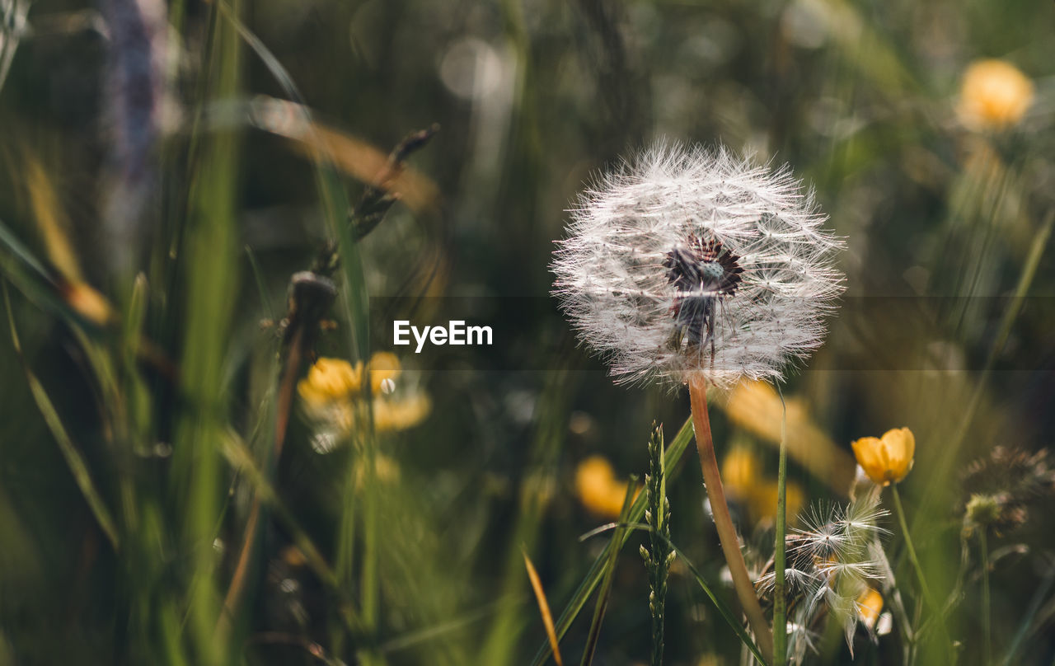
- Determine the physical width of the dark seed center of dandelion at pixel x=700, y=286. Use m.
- ~0.011 m
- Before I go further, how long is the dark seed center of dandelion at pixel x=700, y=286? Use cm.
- ~1.6 cm
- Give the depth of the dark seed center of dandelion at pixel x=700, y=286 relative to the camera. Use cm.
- ~16.9 cm
